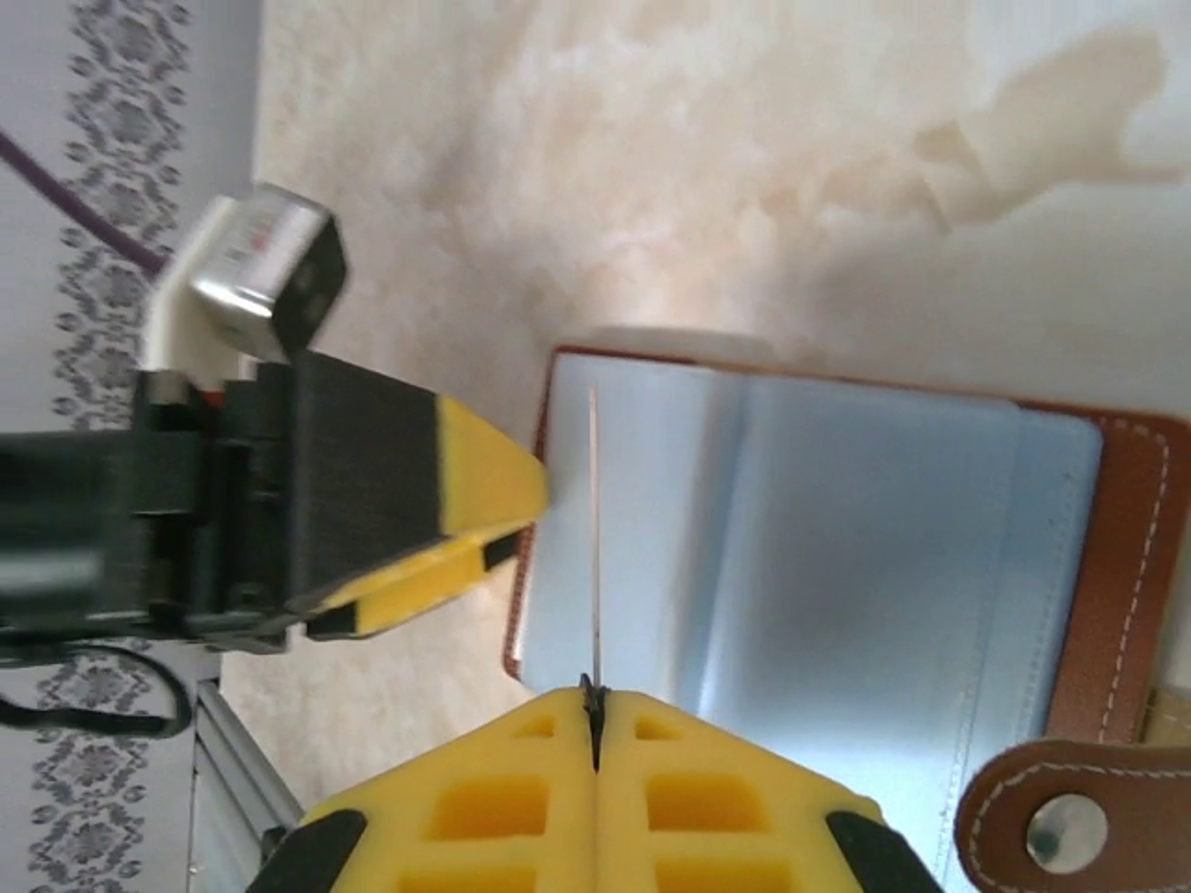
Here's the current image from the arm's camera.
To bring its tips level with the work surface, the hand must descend 6.9 centimetres.
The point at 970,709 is 0.0 centimetres above the work surface.
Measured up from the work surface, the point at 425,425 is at 5.0 centimetres.
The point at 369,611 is 3.3 centimetres above the work surface.
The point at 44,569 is 11.7 centimetres above the work surface.
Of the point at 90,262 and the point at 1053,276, the point at 90,262 is higher.
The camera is 13.4 centimetres above the work surface.
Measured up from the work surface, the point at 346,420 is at 6.6 centimetres.
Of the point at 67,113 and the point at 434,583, the point at 67,113 is higher.
